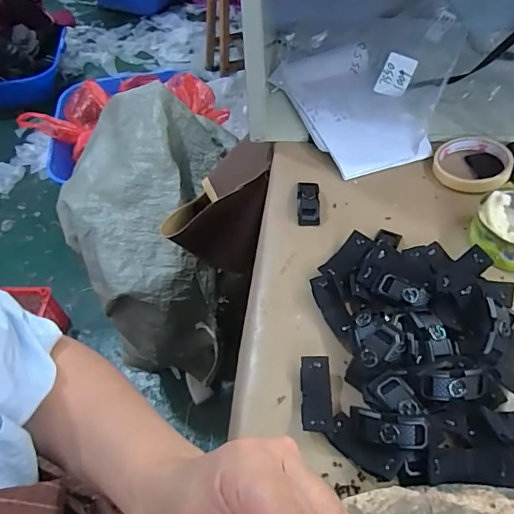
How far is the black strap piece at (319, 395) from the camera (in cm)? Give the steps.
Endpoints: (313, 356), (318, 432)
Real size ≈ 6.4 cm
Size in pixels = √((318 − 313)² + (432 − 356)²) = 76 px
Focal length ≈ 460 px
Depth = focal length × real size ÷ size in pixels = 460 × 6.4 ÷ 76 = 38.7 cm
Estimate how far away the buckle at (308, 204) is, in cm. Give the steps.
Endpoints: (307, 182), (308, 226)
Real size ≈ 5.0 cm
Size in pixels = √((308 − 307)² + (226 − 182)²) = 44 px
Depth = focal length × real size ÷ size in pixels = 460 × 5.0 ÷ 44 = 52.3 cm
